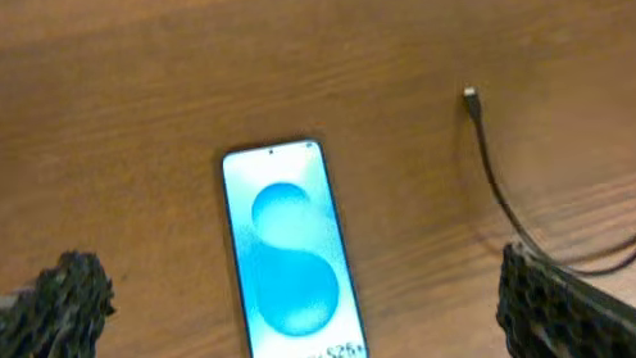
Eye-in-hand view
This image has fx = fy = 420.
Which way and how far, horizontally and vertically, to line the fingers up with the phone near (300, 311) in m? Use a full sentence.

The planar move that aligns the end effector with the phone is 0.003 m left and 0.158 m down.

Determine the axial distance between the fingertips and the phone. Report lengths in m. Use a full sentence.

The phone lies ahead of the gripper tips, along the gripper axis, by 0.123 m.

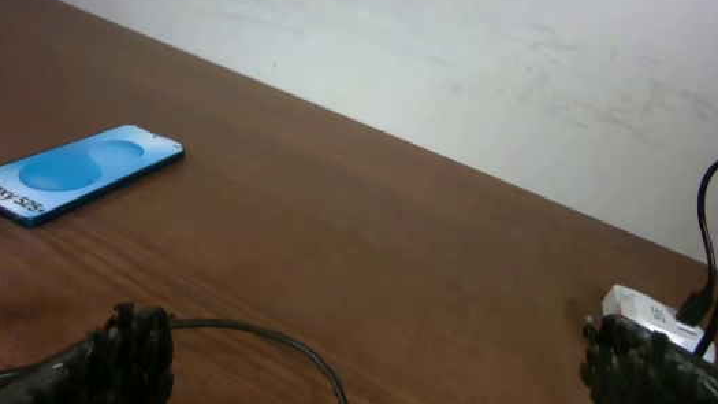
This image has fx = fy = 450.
Determine the axial distance between the fingertips and the phone. Report lengths in m. Use a full sentence.

The phone lies ahead of the gripper tips, along the gripper axis, by 0.229 m.

